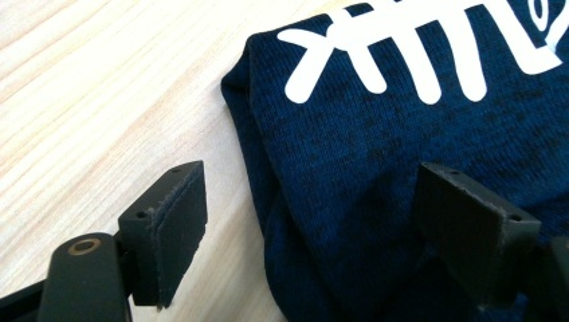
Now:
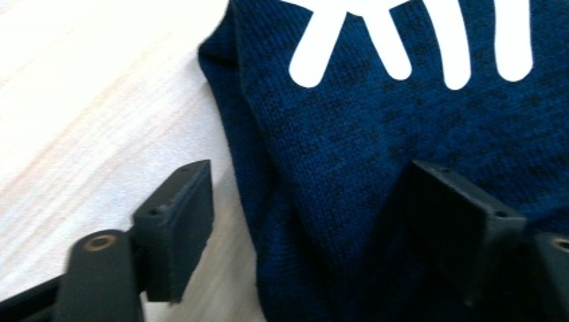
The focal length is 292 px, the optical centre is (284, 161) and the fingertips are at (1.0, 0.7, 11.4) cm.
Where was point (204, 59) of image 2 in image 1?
[226, 88]
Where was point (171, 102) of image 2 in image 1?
[197, 123]
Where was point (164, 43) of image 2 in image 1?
[193, 75]
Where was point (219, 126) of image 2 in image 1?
[236, 143]
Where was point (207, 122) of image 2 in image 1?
[226, 139]
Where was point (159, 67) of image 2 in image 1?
[188, 95]
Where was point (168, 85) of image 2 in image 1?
[196, 109]
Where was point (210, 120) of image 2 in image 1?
[229, 137]
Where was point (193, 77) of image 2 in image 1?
[216, 102]
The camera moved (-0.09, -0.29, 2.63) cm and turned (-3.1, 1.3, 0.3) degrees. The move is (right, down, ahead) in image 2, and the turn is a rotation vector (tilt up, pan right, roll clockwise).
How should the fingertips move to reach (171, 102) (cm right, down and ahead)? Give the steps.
In image 1: (197, 123)
Lens distortion: small
Corrected for the turn = (197, 123) rotated by (3.1, -1.3, -0.3) degrees = (189, 107)
Parallax in x = 189 - 171 = 18 px
Pixels from centre = 189 - 284 = -95 px
Depth = (focal length × move right - pixels from centre × move ahead) / parallax = (292 × (-0.09) - (-95) × 2.63) / 18 = (-26.28 - (-249.85)) / 18 = 223.57 / 18 = 12.4 cm
Right of the camera = (x - centre x) × depth / focal length = (171 - 284) × 12.4 / 292 = -4.8 cm
Down from the camera = (y - centre y) × depth / focal length = (102 - 161) × 12.4 / 292 = -2.5 cm
Offset = (right, down, depth) - fingertips = (-4.8, -2.5, 12.4) - (1.0, 0.7, 11.4) = (-5.8, -3.2, 1.0) cm
Would the fingertips close on that exact spot? no
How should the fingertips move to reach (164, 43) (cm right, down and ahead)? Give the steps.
In image 1: (193, 75)
Lens distortion: small
Corrected for the turn = (193, 75) rotated by (3.1, -1.3, -0.3) degrees = (183, 57)
Parallax in x = 183 - 164 = 19 px
Pixels from centre = 183 - 284 = -101 px
Depth = (focal length × move right - pixels from centre × move ahead) / parallax = (292 × (-0.09) - (-101) × 2.63) / 19 = (-26.28 - (-265.63)) / 19 = 239.35 / 19 = 12.6 cm
Right of the camera = (x - centre x) × depth / focal length = (164 - 284) × 12.6 / 292 = -5.2 cm
Down from the camera = (y - centre y) × depth / focal length = (43 - 161) × 12.6 / 292 = -5.1 cm
Offset = (right, down, depth) - fingertips = (-5.2, -5.1, 12.6) - (1.0, 0.7, 11.4) = (-6.2, -5.8, 1.2) cm
Would the fingertips close on that exact spot? no
